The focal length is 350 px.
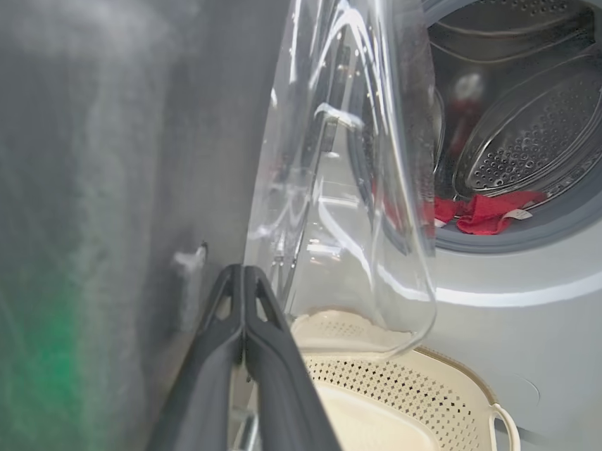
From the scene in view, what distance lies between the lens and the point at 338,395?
1.857ft

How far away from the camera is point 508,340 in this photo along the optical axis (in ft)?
1.640

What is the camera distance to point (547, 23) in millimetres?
631

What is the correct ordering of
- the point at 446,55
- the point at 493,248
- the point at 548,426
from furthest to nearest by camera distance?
the point at 446,55 > the point at 548,426 > the point at 493,248

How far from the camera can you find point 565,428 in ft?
1.992

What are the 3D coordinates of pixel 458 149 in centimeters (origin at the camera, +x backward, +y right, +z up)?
(-74.1, 31.0, 15.1)

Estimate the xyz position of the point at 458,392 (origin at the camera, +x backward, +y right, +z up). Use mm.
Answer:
(-513, 225, -240)

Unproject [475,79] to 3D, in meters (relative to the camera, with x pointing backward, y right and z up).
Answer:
(-0.690, 0.320, 0.270)

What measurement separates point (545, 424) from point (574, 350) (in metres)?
0.161

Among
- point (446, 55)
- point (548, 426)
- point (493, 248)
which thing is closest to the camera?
point (493, 248)

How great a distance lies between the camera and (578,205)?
1.410 ft

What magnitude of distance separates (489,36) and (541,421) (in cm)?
63.6

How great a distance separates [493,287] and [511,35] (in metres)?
0.452

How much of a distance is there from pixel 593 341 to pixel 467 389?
164mm

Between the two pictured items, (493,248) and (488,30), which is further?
(488,30)

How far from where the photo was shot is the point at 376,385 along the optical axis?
563 mm

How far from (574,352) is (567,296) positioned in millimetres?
88

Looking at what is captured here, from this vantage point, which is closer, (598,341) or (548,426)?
(598,341)

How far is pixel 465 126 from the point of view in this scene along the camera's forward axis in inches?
28.91

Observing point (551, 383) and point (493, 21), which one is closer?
point (551, 383)

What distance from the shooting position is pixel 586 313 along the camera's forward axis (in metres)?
0.452

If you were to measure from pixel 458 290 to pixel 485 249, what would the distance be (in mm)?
69

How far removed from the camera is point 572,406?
0.519 meters
